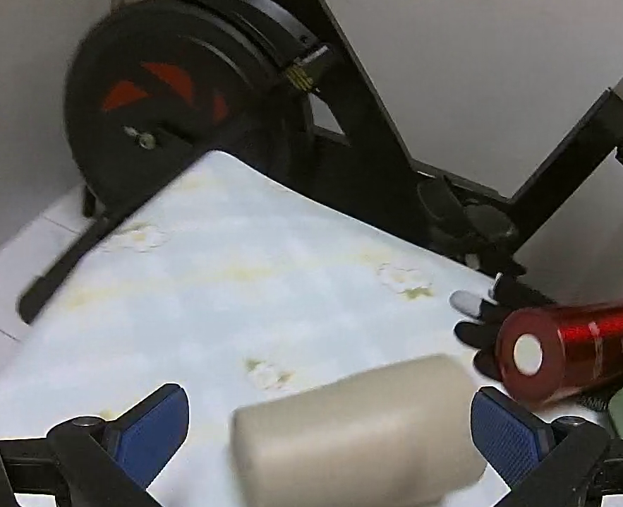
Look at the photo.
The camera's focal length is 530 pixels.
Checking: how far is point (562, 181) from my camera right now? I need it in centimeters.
Estimated at 69.8 cm.

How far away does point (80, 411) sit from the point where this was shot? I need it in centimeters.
Somewhere near 23.3 cm.

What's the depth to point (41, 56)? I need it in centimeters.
I'd say 79.9 cm.

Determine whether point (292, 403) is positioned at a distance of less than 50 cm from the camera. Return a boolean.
true

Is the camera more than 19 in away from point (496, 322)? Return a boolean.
false

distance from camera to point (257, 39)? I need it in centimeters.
Maybe 69.2 cm.

